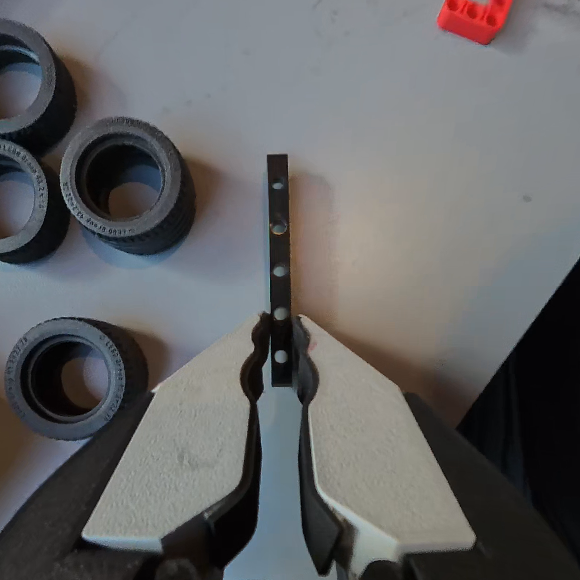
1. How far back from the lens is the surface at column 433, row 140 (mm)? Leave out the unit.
172
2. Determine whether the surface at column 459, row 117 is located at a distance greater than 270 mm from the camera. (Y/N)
N.
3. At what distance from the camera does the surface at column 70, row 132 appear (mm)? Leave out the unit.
169
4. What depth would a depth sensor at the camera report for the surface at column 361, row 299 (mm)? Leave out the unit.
161
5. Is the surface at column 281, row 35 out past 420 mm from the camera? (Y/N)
N.
